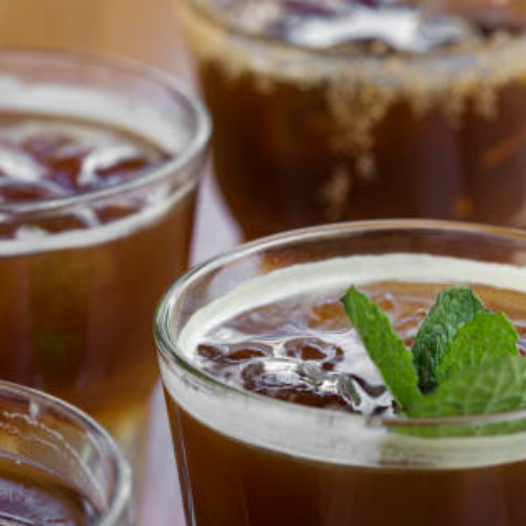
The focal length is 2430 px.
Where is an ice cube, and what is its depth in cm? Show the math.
Pixel: (301, 382)
Edges: (240, 371), (361, 396)
Size in the image = sqrt((361 - 240)^2 + (396 - 371)^2) = 124 px
True size: about 2.0 cm
Depth = focal length * true size / size in the image = 2430 * 2.0 / 124 = 39.2 cm
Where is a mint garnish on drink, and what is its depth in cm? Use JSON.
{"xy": [463, 359], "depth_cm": 39.1}
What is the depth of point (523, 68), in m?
0.54
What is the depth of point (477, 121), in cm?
54.2
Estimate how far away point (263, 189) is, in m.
0.57
